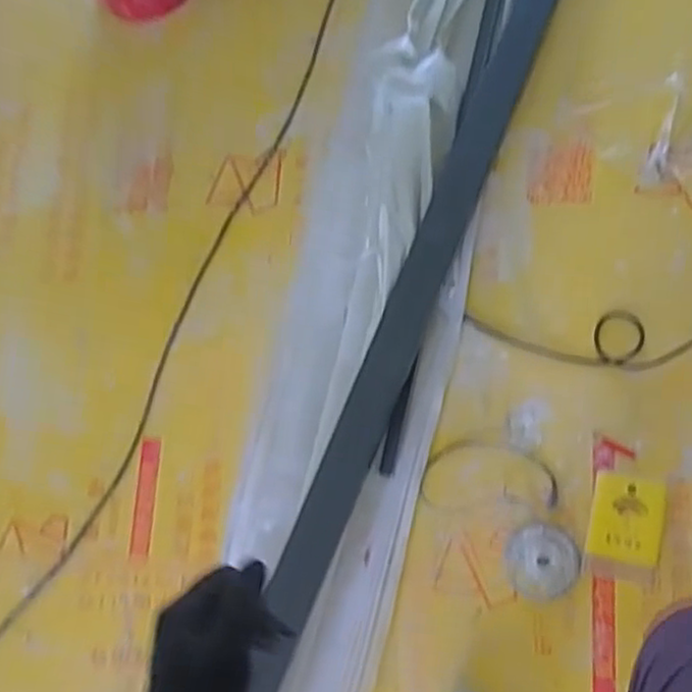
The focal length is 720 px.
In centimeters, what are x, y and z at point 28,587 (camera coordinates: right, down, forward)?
(-67.7, 52.7, 160.0)

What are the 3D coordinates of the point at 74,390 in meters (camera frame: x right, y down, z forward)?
(-0.592, 0.108, 1.677)

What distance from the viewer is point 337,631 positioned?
1387mm

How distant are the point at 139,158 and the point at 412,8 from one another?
2.294 ft

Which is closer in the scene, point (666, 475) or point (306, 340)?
point (666, 475)

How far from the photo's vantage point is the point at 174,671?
0.494m

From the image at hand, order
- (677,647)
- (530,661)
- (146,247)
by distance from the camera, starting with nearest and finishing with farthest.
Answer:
(677,647), (530,661), (146,247)

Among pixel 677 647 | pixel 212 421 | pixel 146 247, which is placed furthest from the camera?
pixel 146 247

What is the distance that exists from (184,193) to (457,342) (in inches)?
28.22

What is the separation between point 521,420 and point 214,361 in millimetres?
674

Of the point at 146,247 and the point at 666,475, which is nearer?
the point at 666,475

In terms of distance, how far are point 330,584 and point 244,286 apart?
2.199 ft

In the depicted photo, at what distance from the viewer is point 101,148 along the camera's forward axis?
70.71 inches

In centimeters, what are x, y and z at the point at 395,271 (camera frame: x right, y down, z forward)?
(10.9, -14.9, 150.0)

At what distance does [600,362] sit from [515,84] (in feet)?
2.091

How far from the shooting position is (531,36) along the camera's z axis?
5.241 ft

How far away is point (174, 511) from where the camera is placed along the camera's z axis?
1552 millimetres

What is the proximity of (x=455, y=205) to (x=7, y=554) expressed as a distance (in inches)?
48.01

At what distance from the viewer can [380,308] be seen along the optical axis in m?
1.486

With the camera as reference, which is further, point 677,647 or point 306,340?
point 306,340

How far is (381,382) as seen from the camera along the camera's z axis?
4.807 feet

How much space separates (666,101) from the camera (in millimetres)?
1515

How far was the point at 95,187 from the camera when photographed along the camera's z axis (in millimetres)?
1786
